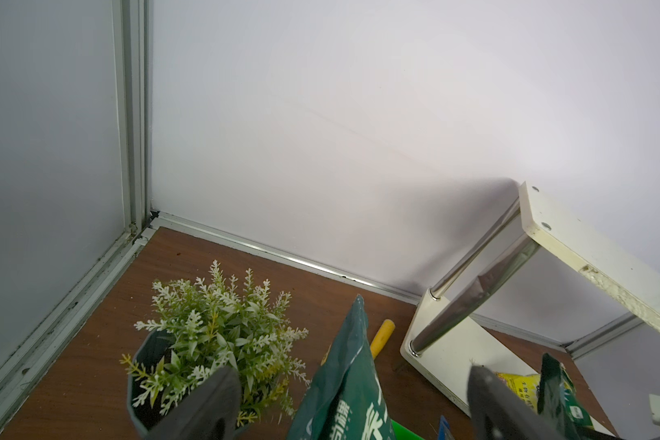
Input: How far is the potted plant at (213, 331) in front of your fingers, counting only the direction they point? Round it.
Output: about 11 cm
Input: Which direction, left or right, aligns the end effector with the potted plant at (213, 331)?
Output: left
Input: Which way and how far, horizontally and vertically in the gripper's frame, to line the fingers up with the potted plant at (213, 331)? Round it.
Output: left: 12 cm, down: 11 cm
